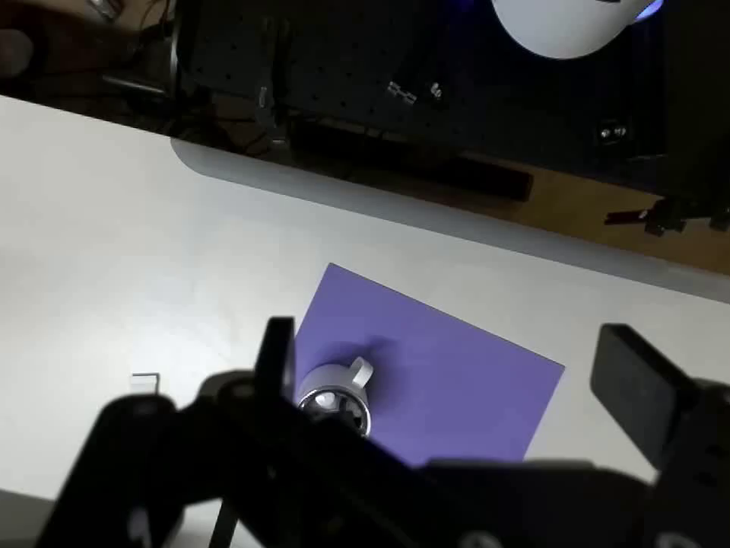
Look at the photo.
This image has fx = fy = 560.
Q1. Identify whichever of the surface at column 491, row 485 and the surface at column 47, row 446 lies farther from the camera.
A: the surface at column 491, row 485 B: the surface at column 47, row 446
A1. B

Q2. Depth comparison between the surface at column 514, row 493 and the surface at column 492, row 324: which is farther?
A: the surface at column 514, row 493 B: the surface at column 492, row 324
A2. B

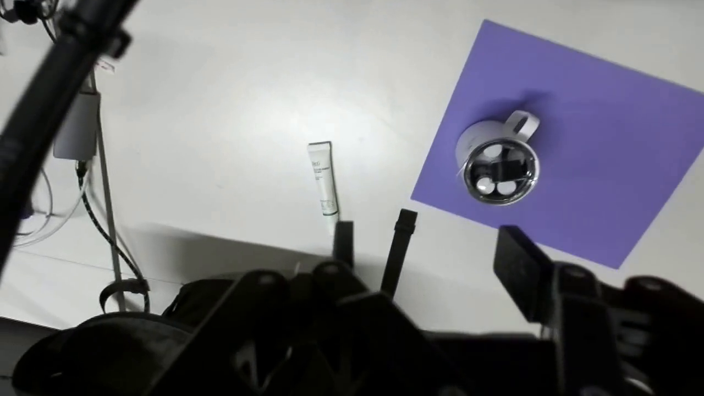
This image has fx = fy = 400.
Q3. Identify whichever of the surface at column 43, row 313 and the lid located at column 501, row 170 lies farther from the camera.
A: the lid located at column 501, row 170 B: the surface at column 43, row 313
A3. B

